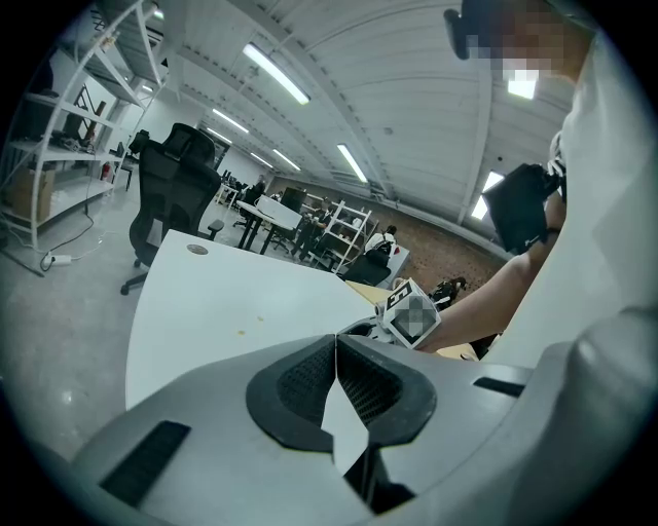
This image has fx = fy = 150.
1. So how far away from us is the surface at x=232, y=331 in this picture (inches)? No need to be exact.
8 in
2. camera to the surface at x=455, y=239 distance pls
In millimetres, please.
3175 mm
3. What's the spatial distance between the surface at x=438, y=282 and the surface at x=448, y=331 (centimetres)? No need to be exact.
382 cm
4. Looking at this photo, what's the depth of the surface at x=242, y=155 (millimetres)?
4639 mm
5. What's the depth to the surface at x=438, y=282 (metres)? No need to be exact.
3.23 m
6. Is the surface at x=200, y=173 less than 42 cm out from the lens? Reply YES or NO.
NO
